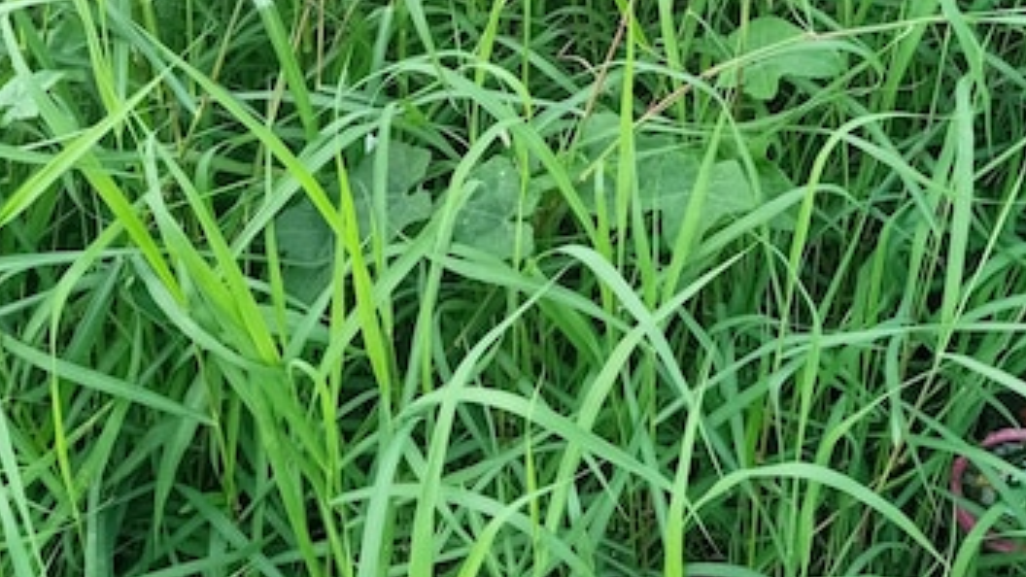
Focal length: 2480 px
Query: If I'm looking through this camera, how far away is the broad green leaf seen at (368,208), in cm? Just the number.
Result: 204.1
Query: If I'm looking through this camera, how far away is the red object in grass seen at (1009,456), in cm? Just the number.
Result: 212.9
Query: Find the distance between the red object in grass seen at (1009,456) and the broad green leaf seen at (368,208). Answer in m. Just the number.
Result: 0.592
